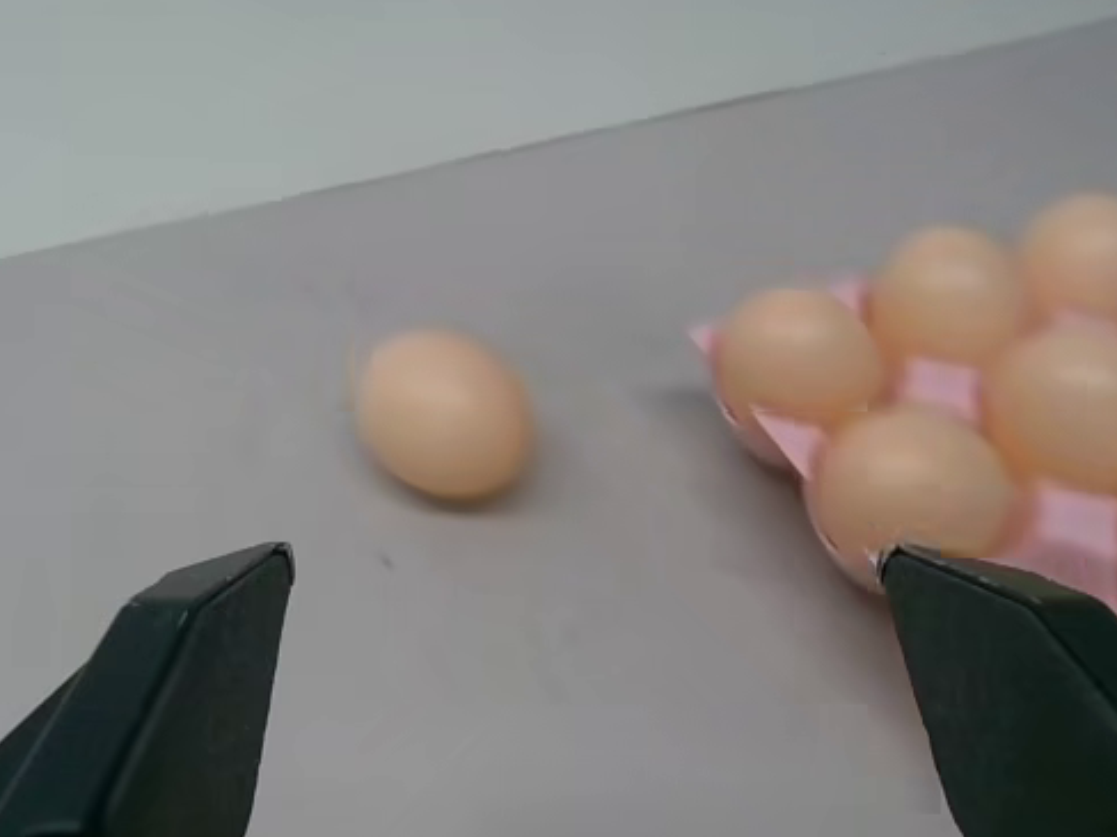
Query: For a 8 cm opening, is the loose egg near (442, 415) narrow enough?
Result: yes
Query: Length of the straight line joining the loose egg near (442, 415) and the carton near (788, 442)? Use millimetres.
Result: roughly 80 mm
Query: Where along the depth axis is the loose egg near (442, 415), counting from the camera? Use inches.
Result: roughly 8.2 in
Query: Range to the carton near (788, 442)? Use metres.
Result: roughly 0.209 m
